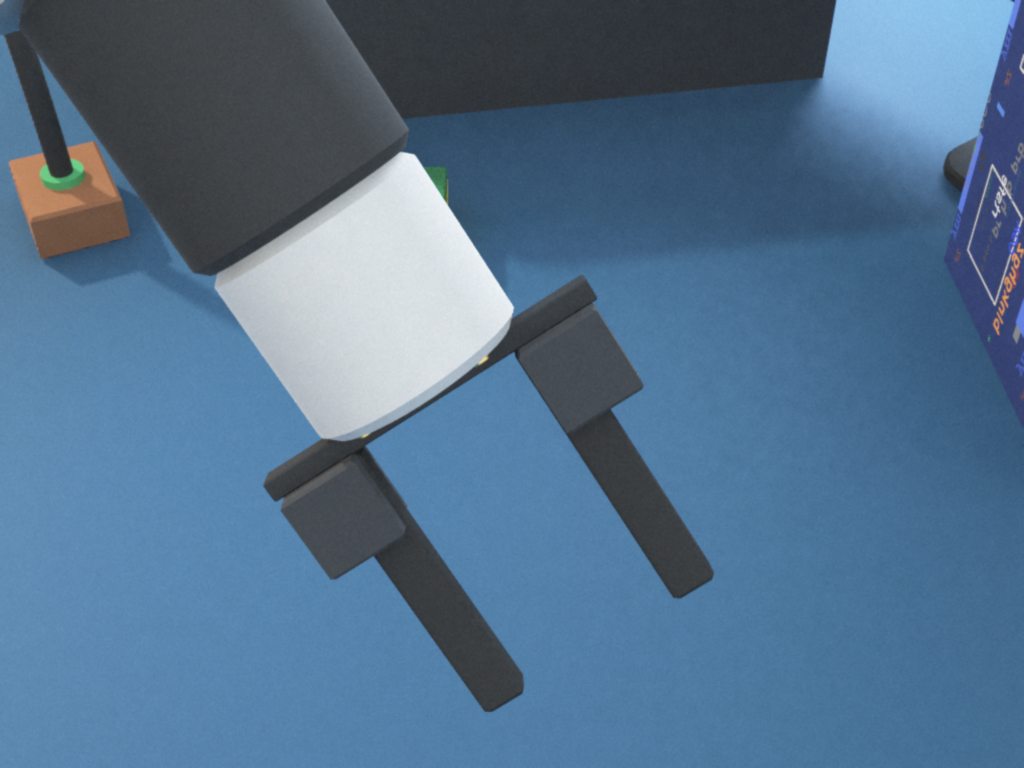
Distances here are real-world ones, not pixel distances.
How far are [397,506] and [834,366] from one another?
0.409m

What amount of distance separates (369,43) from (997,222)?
0.387m

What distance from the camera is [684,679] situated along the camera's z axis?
57.2 centimetres

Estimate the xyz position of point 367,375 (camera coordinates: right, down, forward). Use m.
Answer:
(-0.034, -0.002, 0.324)

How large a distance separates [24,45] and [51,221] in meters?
0.096

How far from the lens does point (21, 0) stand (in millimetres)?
310

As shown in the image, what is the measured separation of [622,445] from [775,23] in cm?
60.6

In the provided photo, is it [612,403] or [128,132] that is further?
[612,403]

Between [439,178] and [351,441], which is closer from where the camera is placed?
[351,441]

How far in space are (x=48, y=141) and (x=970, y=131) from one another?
1.845ft

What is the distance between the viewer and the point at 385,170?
0.325 meters

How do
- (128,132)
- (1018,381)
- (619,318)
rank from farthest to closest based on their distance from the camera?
(619,318)
(1018,381)
(128,132)

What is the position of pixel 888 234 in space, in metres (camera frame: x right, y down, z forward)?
(0.219, -0.087, 0.797)

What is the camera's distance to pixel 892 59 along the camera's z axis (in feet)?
3.094

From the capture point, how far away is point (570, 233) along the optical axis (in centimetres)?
79.7

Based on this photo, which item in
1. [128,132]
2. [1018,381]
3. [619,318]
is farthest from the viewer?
[619,318]

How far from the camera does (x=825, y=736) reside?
552mm

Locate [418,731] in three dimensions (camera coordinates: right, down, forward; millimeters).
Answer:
(-38, 140, 553)

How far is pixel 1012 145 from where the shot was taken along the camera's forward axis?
67.9 cm

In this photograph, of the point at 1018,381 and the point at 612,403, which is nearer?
the point at 612,403

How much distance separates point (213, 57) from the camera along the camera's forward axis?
30.2 cm

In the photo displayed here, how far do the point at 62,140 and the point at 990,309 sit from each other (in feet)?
1.674

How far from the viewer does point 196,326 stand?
0.736 meters
